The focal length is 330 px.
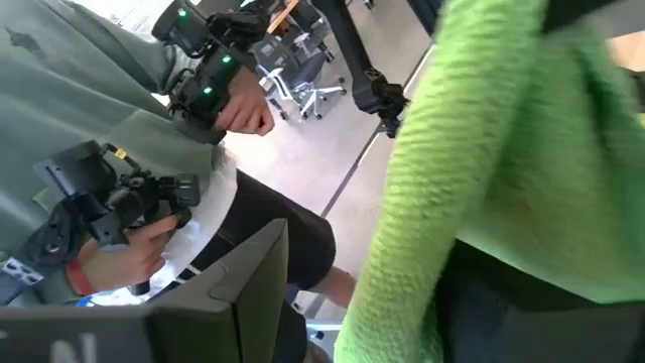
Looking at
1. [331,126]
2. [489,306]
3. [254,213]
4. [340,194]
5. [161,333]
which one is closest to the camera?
[161,333]

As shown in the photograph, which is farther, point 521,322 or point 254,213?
point 254,213

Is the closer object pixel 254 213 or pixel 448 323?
pixel 448 323

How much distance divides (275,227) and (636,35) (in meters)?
0.69

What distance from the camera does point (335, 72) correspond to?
409.9 cm

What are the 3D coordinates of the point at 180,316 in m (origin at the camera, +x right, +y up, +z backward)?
(-0.017, -0.017, -0.041)

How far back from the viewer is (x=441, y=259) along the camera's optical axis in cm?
7.2

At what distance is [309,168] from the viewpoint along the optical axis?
3.08 metres

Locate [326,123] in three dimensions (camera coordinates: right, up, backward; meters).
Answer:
(0.063, 0.595, -3.470)

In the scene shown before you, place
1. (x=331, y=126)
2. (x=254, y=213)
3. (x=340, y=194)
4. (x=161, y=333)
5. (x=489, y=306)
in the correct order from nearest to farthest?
(x=161, y=333)
(x=489, y=306)
(x=254, y=213)
(x=340, y=194)
(x=331, y=126)

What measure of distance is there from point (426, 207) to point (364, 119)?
9.885 ft

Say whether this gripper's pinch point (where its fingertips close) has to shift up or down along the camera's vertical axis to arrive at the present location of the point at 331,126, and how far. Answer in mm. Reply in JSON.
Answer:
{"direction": "up", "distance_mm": 562}

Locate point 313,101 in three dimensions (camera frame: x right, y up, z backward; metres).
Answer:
(-0.071, 0.906, -3.788)

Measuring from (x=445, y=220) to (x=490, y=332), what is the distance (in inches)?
0.92

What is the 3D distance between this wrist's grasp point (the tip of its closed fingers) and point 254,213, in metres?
0.80

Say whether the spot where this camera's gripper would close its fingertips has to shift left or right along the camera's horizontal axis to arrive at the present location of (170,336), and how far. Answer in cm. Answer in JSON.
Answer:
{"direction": "left", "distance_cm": 2.8}

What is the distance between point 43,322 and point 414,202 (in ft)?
0.20

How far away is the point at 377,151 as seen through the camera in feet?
8.35

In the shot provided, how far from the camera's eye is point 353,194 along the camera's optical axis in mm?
2408

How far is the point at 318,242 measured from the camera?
1.03 meters

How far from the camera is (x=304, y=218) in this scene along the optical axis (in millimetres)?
1023

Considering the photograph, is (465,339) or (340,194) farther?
(340,194)

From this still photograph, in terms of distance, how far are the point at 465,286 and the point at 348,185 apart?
8.066ft

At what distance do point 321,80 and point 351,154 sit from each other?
1.69 meters

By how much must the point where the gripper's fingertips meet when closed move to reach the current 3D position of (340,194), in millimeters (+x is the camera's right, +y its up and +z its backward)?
(143, -91, -2412)

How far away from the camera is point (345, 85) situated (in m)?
3.78

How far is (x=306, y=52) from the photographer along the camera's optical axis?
3.83 metres
